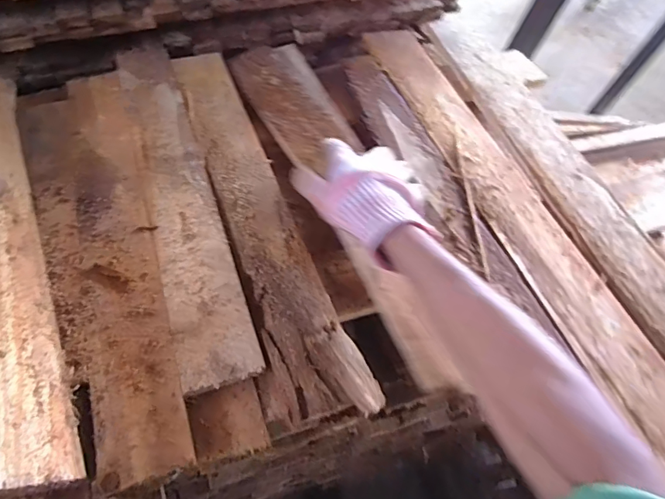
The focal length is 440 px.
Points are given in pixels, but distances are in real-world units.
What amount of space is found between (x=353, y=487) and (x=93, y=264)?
47.75 inches

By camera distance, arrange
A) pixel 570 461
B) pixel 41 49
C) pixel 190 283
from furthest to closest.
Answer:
pixel 41 49, pixel 190 283, pixel 570 461

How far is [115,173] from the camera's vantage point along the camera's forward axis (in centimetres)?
46.2

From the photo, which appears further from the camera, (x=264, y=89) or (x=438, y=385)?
(x=264, y=89)

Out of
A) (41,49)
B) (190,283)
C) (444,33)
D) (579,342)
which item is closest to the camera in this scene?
(190,283)

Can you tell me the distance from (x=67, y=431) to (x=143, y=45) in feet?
1.697

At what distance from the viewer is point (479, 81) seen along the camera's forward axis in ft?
2.149

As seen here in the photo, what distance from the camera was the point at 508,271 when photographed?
0.482 metres

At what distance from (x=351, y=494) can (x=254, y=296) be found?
1166mm

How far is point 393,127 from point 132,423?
44.5 centimetres

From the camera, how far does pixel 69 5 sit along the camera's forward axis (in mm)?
530

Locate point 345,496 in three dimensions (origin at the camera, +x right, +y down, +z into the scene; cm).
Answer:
(2.3, 71.1, 136.2)

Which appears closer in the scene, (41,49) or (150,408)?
(150,408)

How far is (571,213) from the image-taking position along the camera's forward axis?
0.538m

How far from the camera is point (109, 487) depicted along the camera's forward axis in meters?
0.312

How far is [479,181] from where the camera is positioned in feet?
1.772

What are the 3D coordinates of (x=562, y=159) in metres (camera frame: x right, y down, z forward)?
(0.269, -0.111, 0.581)

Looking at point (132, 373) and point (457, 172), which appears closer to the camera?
point (132, 373)

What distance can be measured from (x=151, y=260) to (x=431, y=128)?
380 mm

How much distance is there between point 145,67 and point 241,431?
484mm

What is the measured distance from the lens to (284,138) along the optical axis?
532 mm

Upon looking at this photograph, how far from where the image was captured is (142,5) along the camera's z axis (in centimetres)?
57.0

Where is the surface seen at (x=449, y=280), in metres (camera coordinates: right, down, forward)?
(0.086, 0.022, 0.363)
